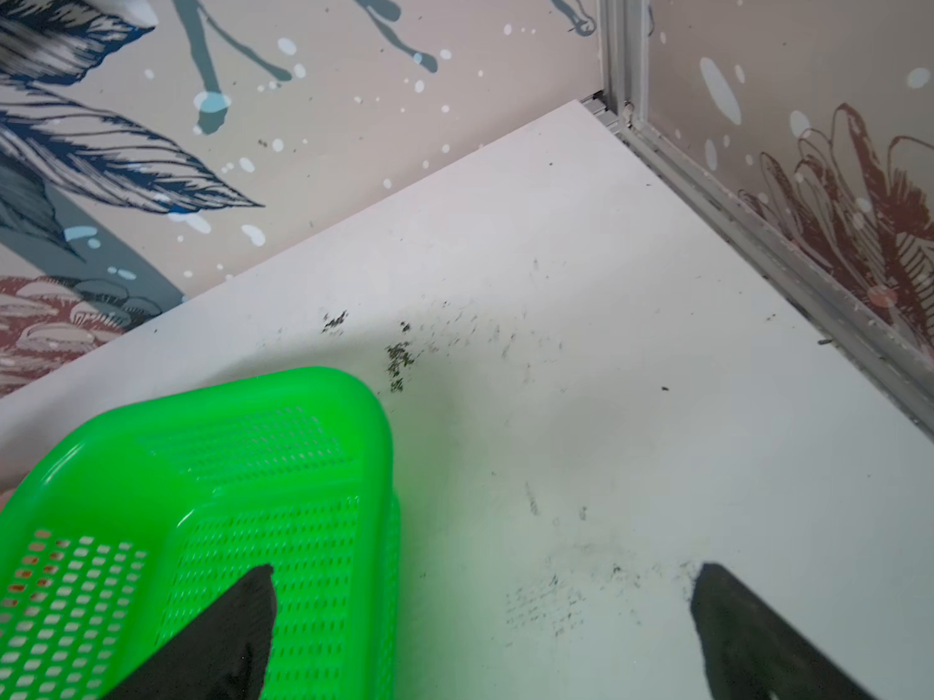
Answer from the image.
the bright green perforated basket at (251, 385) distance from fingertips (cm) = 23.3
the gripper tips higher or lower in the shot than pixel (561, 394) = lower
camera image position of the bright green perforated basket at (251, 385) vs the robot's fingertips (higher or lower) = higher
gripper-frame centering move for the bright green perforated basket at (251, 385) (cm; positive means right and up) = (-15.2, -5.5)
